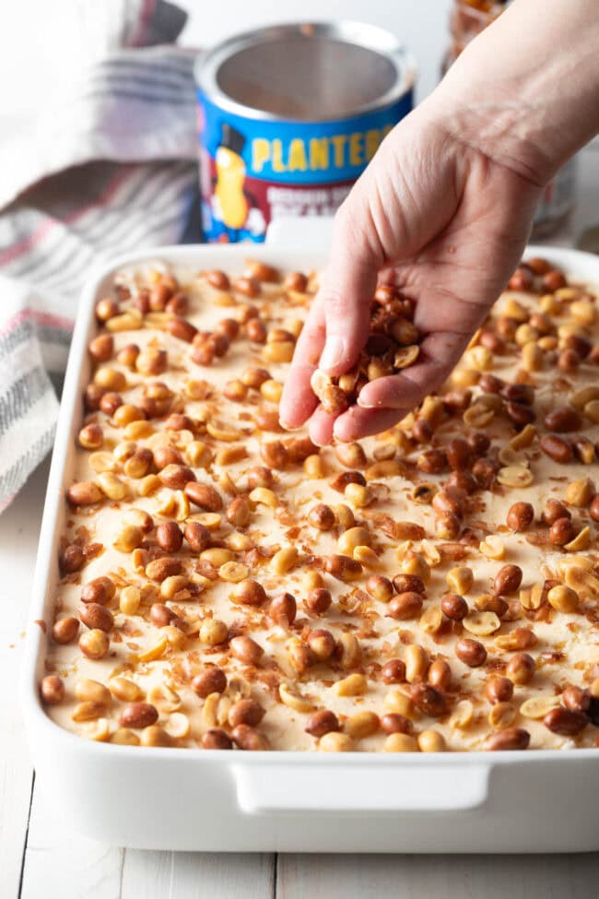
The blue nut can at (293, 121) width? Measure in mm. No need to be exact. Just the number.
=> 90
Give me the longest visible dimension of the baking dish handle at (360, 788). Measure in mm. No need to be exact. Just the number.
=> 83
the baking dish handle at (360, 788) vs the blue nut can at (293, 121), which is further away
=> blue nut can
